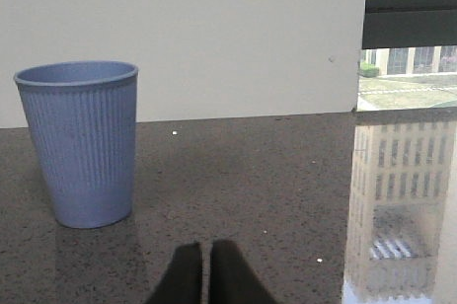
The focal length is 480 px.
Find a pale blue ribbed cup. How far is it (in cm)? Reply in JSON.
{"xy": [79, 103], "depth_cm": 29.7}
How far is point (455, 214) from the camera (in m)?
0.35
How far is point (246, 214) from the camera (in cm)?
35.5
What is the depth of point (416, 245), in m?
0.31
